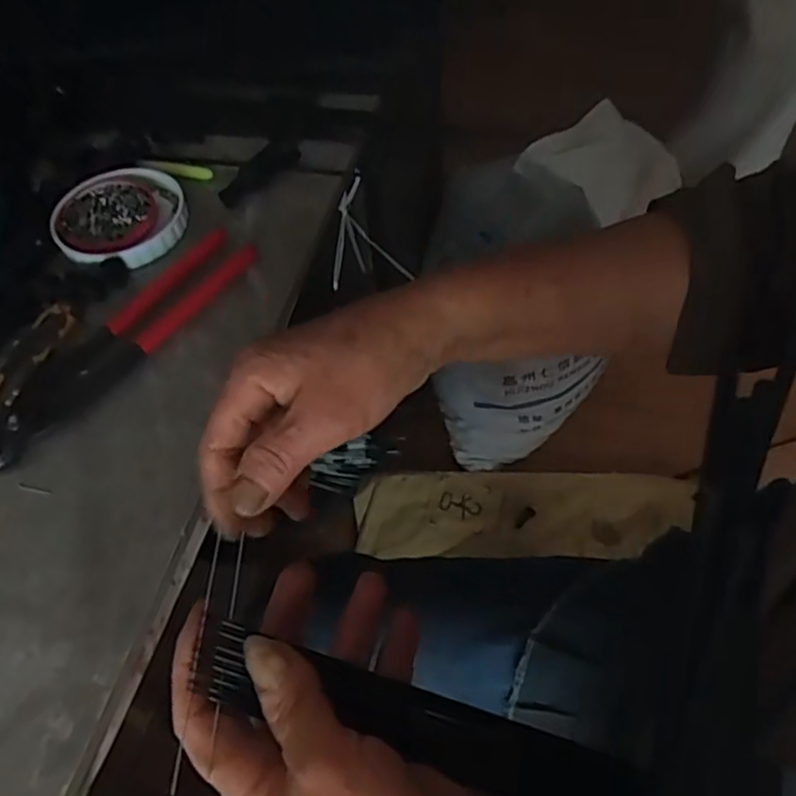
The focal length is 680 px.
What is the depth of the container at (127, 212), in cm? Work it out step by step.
Edges: (49, 219), (188, 219)
Real span ≈ 9.8 cm
Span in the image = 188 − 49 = 139 px
Distance from the camera = focal length × real span / span in the image = 680 × 9.8 / 139 = 47.9 cm
